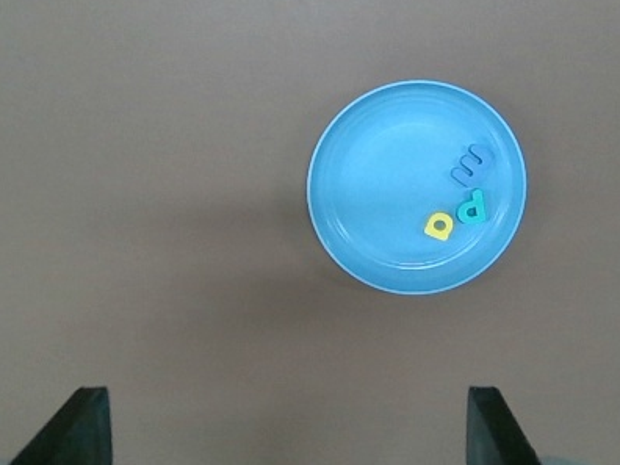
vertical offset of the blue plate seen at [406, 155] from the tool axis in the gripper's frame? Up by 0.042 m.
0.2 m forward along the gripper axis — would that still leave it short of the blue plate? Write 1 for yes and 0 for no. 1
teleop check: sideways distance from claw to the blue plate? Right by 0.081 m.
